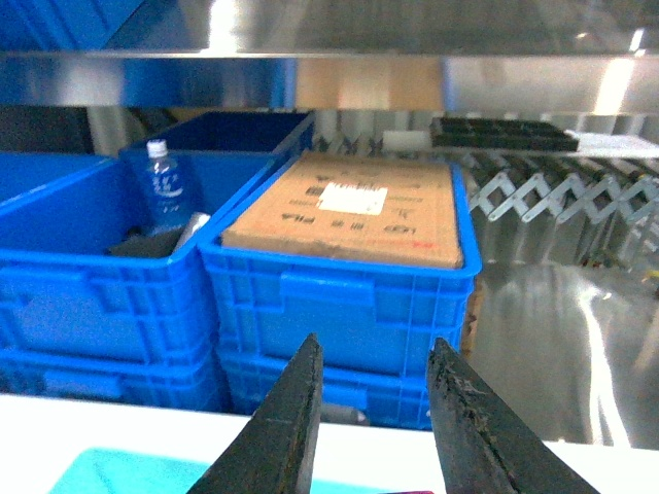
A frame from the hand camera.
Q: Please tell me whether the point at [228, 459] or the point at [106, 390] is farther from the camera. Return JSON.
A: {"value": "point at [106, 390]"}
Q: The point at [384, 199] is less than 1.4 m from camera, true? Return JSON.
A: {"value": true}
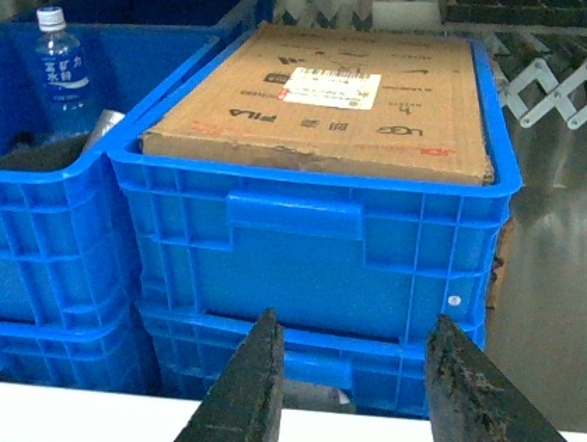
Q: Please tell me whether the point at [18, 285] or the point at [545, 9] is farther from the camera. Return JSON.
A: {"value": "point at [545, 9]"}
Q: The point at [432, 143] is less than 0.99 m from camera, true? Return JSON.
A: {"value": true}
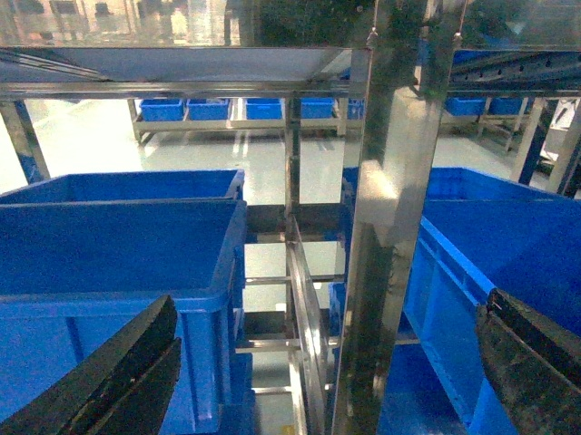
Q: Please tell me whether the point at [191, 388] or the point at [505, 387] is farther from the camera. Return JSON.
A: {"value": "point at [191, 388]"}
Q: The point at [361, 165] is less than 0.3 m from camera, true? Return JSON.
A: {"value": true}
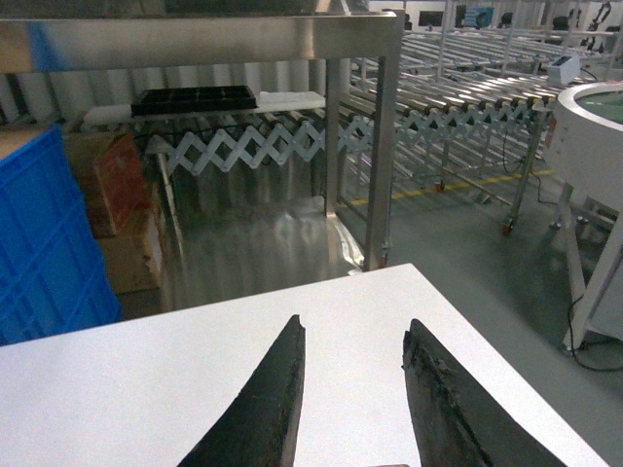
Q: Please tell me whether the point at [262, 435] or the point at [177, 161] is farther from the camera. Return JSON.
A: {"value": "point at [177, 161]"}
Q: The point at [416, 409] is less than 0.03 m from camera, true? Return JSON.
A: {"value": false}
